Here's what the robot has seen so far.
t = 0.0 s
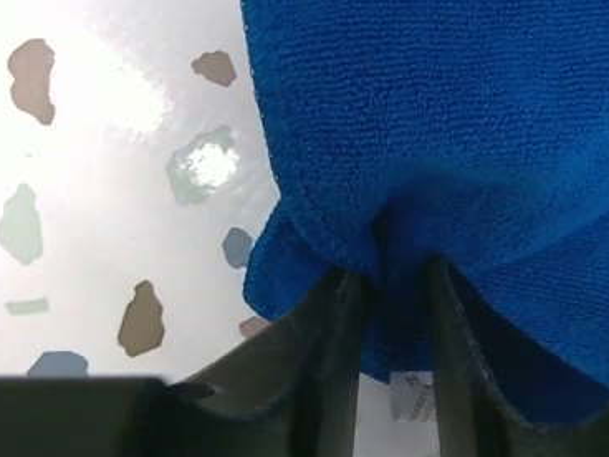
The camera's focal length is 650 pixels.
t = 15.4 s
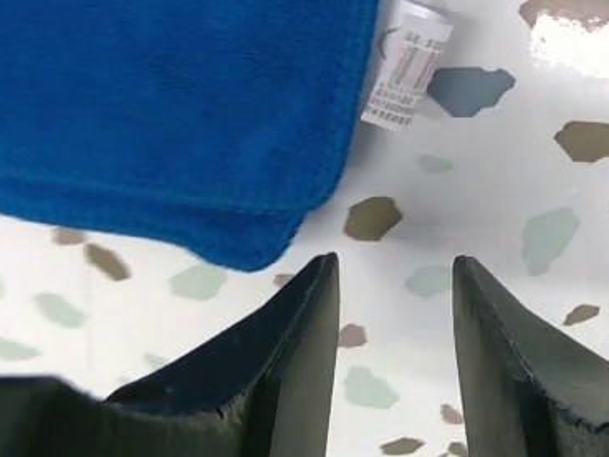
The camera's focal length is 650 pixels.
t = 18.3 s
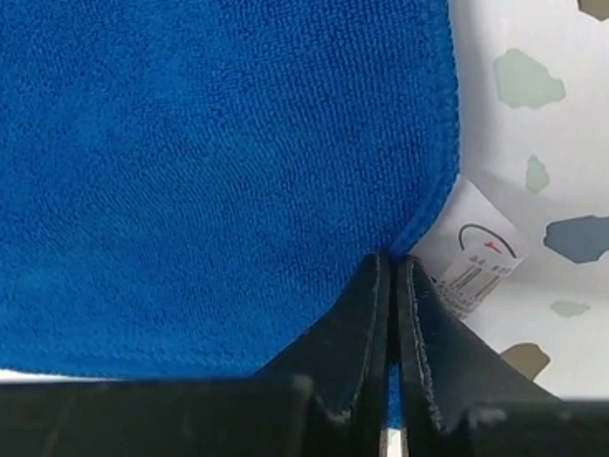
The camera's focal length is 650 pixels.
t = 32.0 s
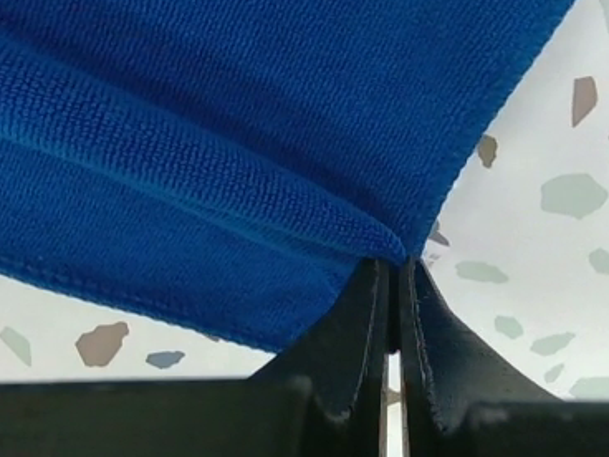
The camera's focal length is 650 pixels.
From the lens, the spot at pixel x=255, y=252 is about 16.4 centimeters away.
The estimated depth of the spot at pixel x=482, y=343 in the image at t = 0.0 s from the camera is 9.1 centimeters.
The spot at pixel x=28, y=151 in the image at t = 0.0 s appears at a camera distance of 16.4 centimeters.
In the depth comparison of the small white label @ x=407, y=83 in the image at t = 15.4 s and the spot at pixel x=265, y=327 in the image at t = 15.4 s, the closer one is the spot at pixel x=265, y=327 in the image at t = 15.4 s.
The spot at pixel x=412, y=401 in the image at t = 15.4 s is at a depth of 20.1 centimeters.
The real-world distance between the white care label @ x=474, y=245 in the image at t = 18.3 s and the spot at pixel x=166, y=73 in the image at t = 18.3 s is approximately 7.9 centimeters.
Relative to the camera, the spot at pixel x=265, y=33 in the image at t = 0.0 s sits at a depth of 10.5 centimeters.
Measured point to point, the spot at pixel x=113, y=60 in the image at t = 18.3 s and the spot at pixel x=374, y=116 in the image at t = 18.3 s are 6.0 centimeters apart.
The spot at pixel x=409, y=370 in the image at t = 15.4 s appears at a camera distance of 19.4 centimeters.
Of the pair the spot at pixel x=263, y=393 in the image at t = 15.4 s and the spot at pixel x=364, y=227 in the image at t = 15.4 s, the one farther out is the spot at pixel x=364, y=227 in the image at t = 15.4 s.
